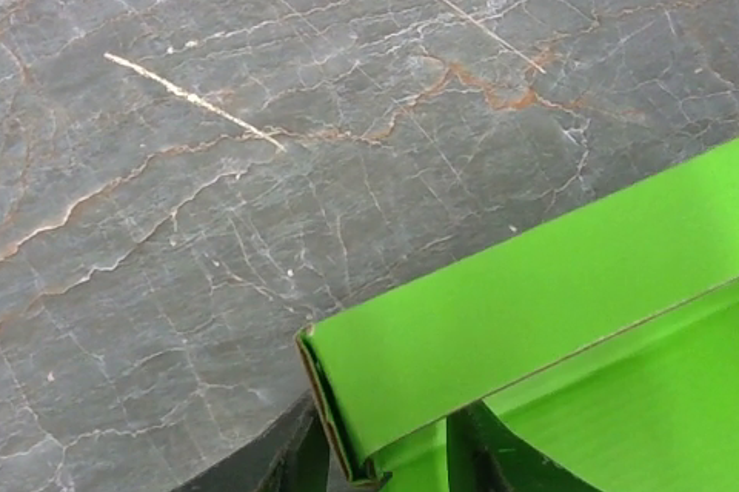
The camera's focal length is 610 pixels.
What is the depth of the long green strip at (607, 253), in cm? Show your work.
Real size ≈ 2.3 cm
Edges: (585, 207), (641, 322)
Size in the image = √((641 - 585)² + (322 - 207)²) = 128 px
Distance from the camera = focal length × real size / size in the image = 610 × 2.3 / 128 = 11.0 cm
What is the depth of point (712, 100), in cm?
19.7
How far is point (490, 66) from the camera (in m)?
0.198
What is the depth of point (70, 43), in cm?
19.7
